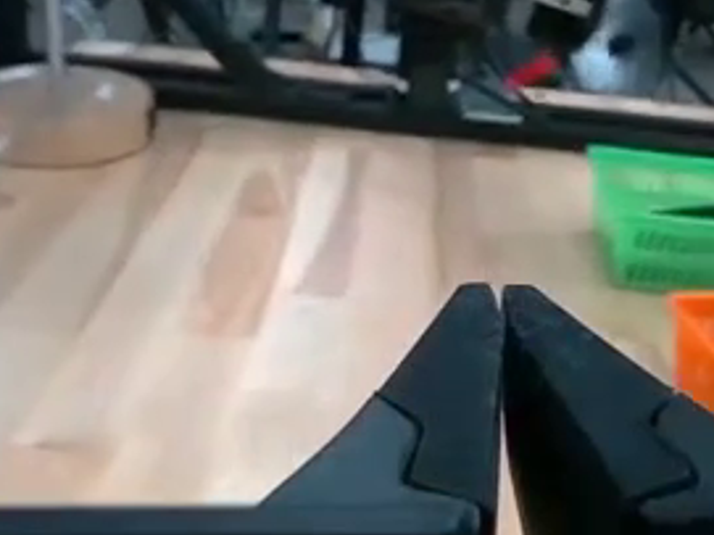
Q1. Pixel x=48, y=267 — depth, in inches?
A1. Approximately 20 inches.

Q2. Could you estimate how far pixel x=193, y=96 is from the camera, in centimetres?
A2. Roughly 75 centimetres from the viewpoint.

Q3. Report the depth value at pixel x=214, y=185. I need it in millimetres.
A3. Depth: 618 millimetres.

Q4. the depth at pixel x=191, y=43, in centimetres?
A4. 86 centimetres.

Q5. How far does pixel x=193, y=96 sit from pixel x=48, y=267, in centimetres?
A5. Approximately 29 centimetres.

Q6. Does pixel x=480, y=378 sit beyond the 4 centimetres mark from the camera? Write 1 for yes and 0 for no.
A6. 1

